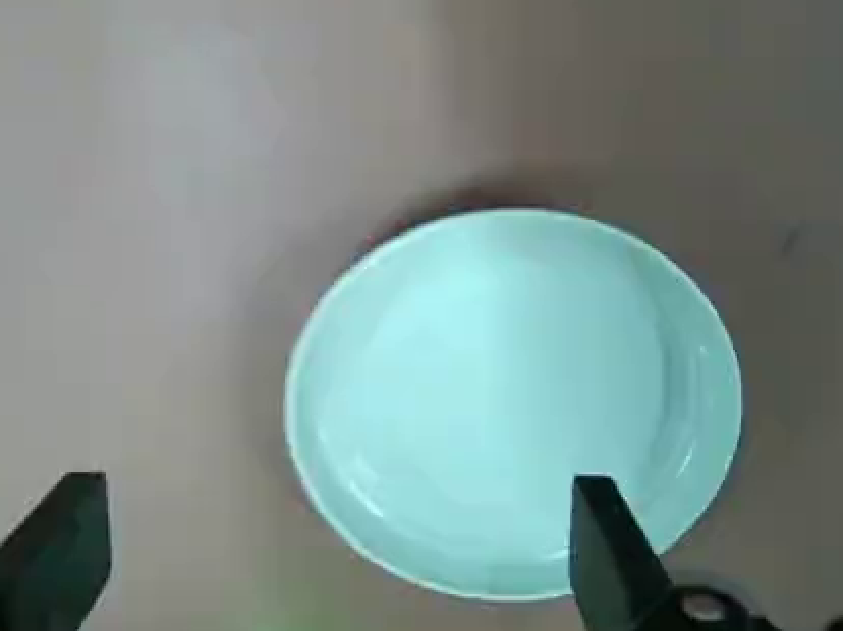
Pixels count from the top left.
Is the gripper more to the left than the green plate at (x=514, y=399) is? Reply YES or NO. YES.
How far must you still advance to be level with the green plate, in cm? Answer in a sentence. The remaining forward travel before the fingers are even with the green plate is 19.6cm.
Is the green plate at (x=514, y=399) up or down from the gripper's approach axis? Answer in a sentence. In the end effector's frame, pointing straight at the green plate at (x=514, y=399) requires the gripper to move down.
